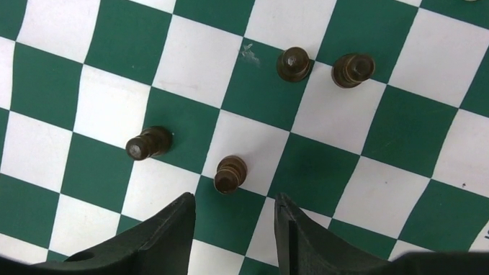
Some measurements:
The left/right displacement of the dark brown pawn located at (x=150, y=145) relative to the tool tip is 39mm to the left.
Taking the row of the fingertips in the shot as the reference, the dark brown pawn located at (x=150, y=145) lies above it.
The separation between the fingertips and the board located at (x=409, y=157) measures 91mm.
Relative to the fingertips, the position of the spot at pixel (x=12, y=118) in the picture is higher.
